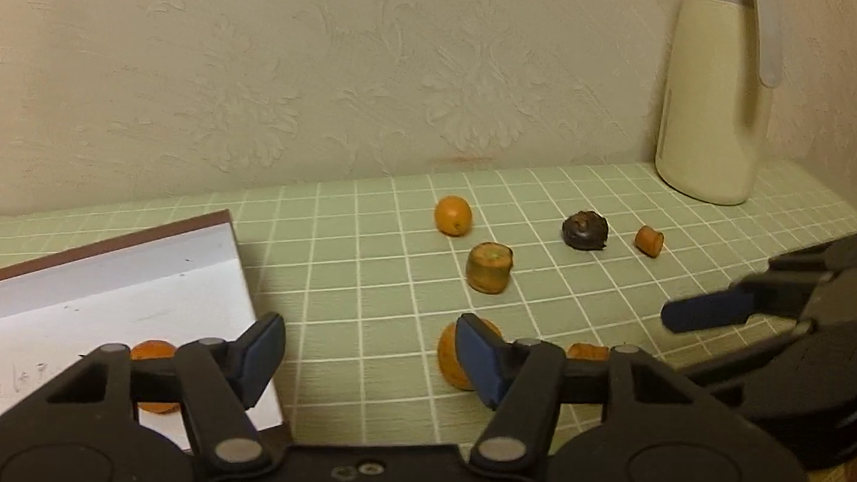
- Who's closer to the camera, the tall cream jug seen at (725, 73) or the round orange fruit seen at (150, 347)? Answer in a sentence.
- Weighing the tall cream jug seen at (725, 73) against the round orange fruit seen at (150, 347) for camera distance, the nearer is the round orange fruit.
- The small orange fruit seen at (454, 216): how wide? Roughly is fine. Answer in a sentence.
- In reality, the small orange fruit seen at (454, 216) is 3 centimetres wide.
